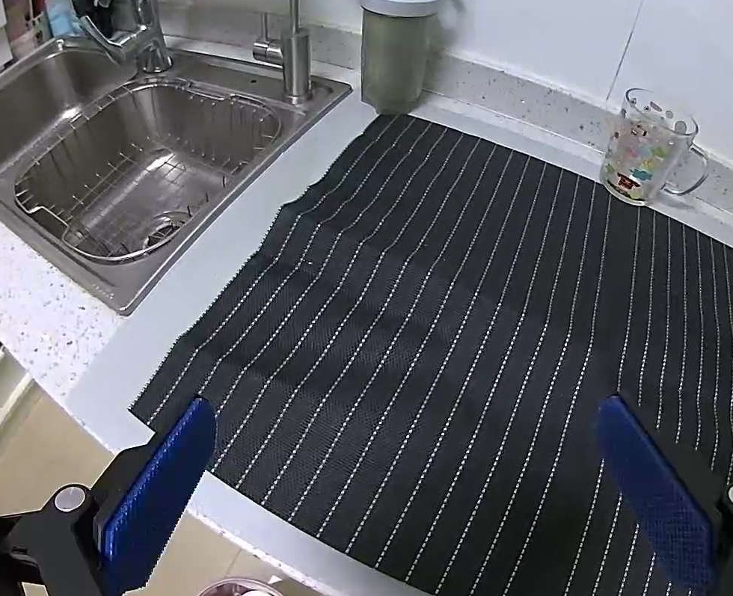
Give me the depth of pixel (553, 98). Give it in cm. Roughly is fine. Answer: 48 cm
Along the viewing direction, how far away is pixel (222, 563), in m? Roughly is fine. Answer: 0.93 m
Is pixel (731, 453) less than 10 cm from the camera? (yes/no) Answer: no
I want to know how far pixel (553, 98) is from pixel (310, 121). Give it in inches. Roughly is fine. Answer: 12 in
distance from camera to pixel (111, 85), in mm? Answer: 713 mm
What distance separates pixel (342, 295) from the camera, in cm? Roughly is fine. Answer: 37 cm
